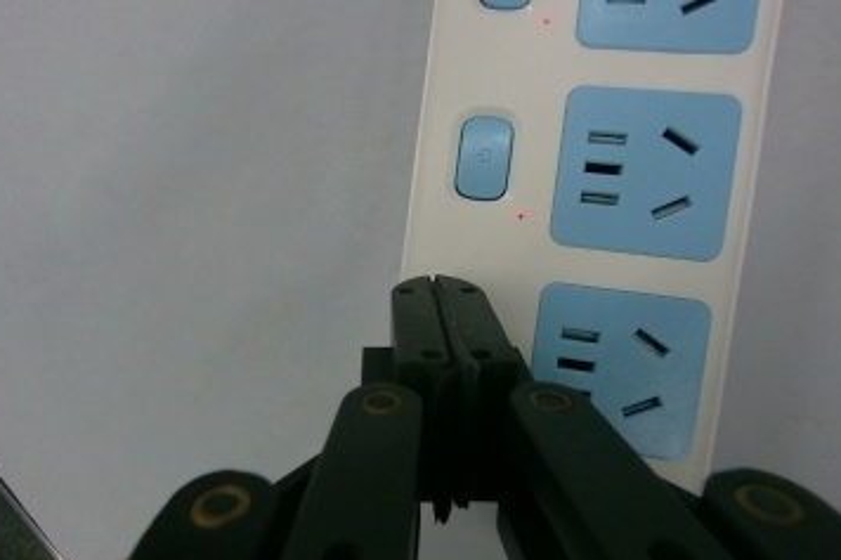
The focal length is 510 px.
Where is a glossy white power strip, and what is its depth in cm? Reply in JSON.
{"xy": [509, 57], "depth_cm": 11.2}
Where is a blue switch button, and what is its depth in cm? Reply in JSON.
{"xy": [480, 173], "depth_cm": 11.4}
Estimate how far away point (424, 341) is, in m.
0.08
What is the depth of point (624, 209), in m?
0.11
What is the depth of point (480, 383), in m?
0.08
